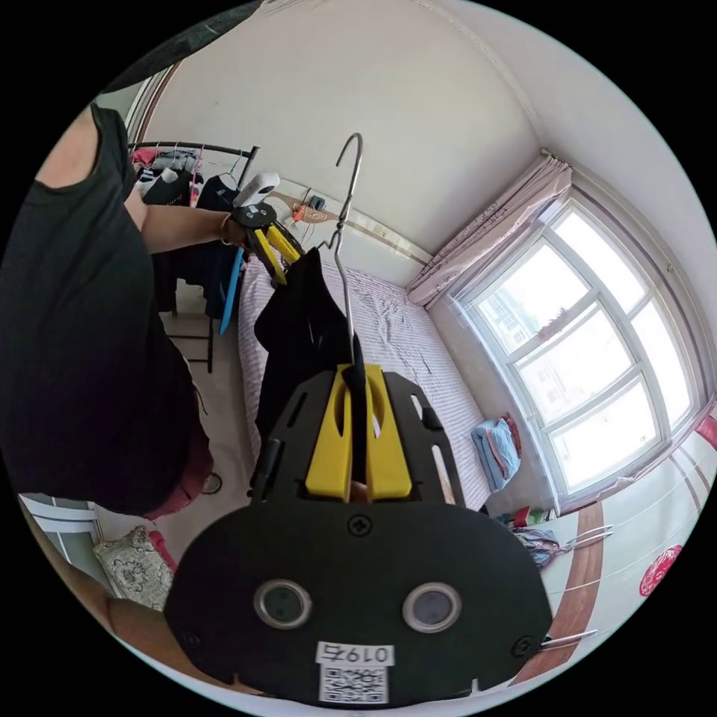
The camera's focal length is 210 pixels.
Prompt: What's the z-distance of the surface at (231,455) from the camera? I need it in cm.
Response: Approximately 112.5 centimeters.

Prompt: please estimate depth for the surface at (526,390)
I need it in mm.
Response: Approximately 1893 millimeters.

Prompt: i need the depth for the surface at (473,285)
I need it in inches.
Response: Approximately 86.7 inches.

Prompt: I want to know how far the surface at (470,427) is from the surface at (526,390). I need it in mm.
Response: Approximately 884 millimeters.

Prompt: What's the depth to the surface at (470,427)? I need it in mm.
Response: Approximately 1754 millimeters.

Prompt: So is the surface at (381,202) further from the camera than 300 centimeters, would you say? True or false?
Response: False.

